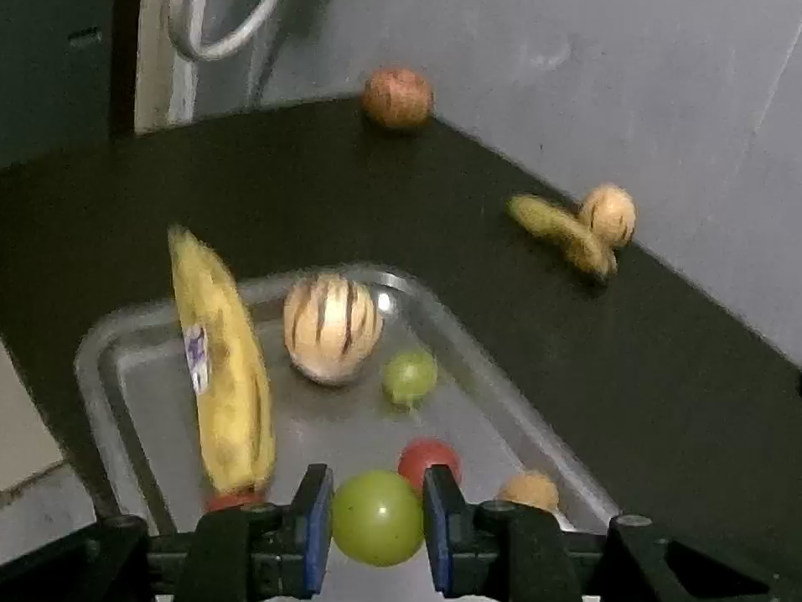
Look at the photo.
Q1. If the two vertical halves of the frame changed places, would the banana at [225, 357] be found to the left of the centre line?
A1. no

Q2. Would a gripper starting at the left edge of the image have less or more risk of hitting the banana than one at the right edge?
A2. more

